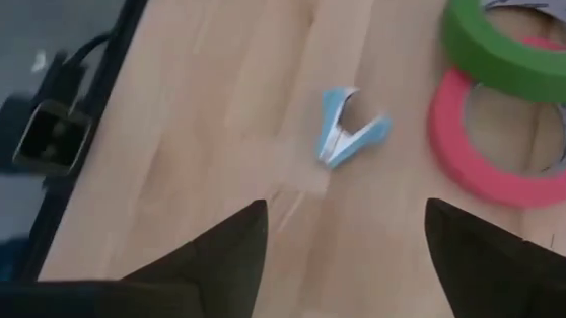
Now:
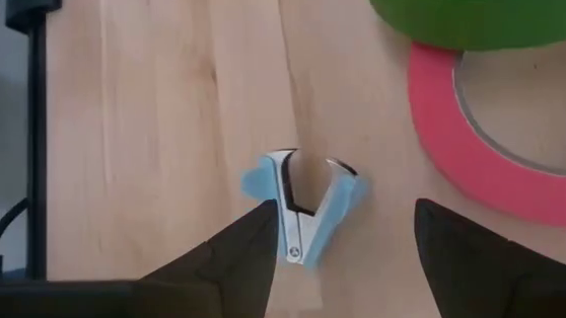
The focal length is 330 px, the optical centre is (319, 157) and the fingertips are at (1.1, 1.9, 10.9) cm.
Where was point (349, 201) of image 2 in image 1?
[383, 134]
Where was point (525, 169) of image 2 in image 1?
[487, 161]
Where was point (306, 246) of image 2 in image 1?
[335, 153]
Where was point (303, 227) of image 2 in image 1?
[341, 140]
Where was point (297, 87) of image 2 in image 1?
[364, 53]
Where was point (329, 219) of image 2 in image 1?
[361, 141]
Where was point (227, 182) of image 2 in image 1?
[290, 95]
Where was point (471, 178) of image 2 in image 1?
[454, 153]
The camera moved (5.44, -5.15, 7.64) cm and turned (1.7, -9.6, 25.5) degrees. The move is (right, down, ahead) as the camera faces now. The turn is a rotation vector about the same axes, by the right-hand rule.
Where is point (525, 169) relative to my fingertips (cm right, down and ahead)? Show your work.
In image 1: (487, 161)
Lens distortion: small
Without the rotation = (487, 161) rotated by (-1.7, 9.6, -25.5) degrees = (547, 78)
Disparity in y = 78 − 169 = -91 px
Pixels from centre = 78 − 157 = -79 px
Depth = (focal length × move down − pixels from centre × move ahead) / disparity = (330 × (-5.15) − (-79) × 7.64) / (-91) = (-1699.5 − (-603.56)) / (-91) = -1095.94 / (-91) = 12.0 cm
Right of the camera ≈ 7.6 cm
Down from the camera ≈ 0.5 cm
From the fingertips = (right, down, depth) − fingertips = (7.6, 0.5, 12.0) − (1.1, 1.9, 10.9) = (6.5, -1.4, 1.1) cm
If I closed now, would that point be between the fingertips? no
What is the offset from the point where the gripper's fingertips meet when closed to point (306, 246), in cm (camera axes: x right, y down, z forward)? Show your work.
In image 1: (335, 153)
Lens distortion: small
Without the rotation = (335, 153) rotated by (-1.7, 9.6, -25.5) degrees = (388, 144)
Disparity in y = 144 − 246 = -102 px
Pixels from centre = 144 − 157 = -13 px
Depth = (focal length × move down − pixels from centre × move ahead) / disparity = (330 × (-5.15) − (-13) × 7.64) / (-102) = (-1699.5 − (-99.32)) / (-102) = -1600.18 / (-102) = 15.7 cm
Right of the camera = (x − centre x) × depth / focal length = (306 − 319) × 15.7 / 330 = -0.6 cm
Down from the camera = (y − centre y) × depth / focal length = (246 − 157) × 15.7 / 330 = 4.2 cm
From the fingertips = (right, down, depth) − fingertips = (-0.6, 4.2, 15.7) − (1.1, 1.9, 10.9) = (-1.7, 2.3, 4.8) cm
If I closed now, would that point be between the fingertips? no
